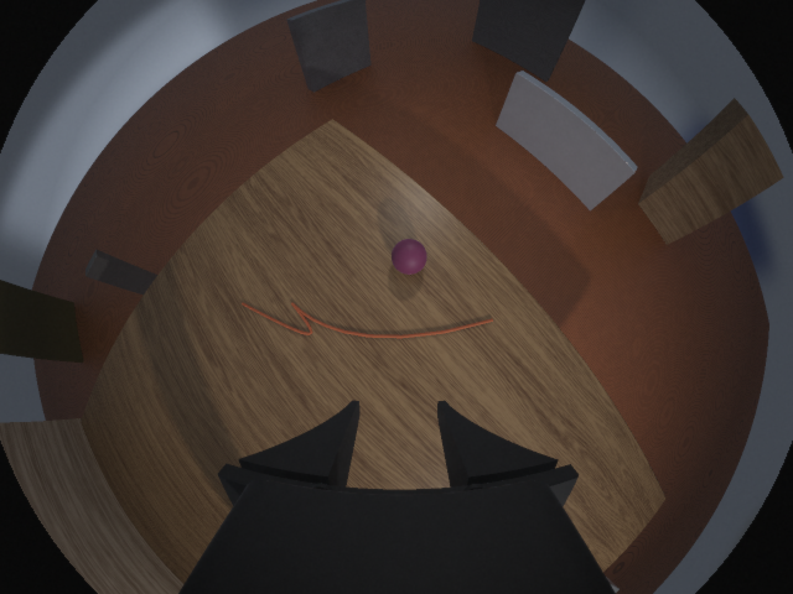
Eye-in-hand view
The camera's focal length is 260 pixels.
fingertip-to-ball located at (x=409, y=256) displacement	right 1.2 centimeters, up 7.1 centimeters, forward 19.2 centimeters
Gripper-view vertical move to the point at (x=372, y=458)	down
closer to gripper tips (the point at (x=356, y=265), the point at (x=201, y=486))	the point at (x=356, y=265)
the point at (x=372, y=458) depth along approach from the gripper tips	15.6 centimeters
